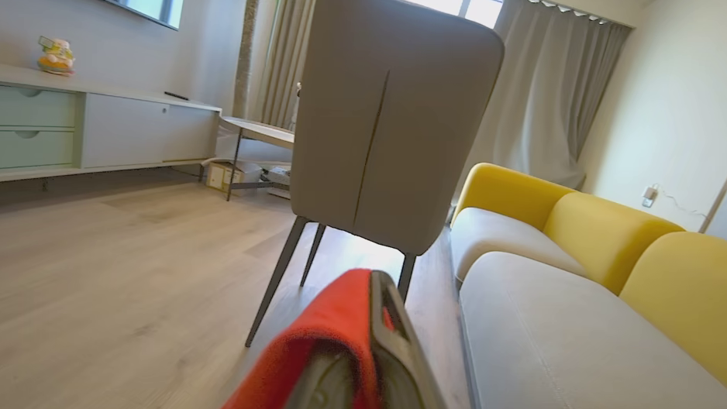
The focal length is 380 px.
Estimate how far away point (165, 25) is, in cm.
222.9
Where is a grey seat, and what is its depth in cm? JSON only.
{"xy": [401, 69], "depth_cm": 74.5}
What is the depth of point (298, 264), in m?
1.711
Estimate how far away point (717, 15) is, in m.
2.097
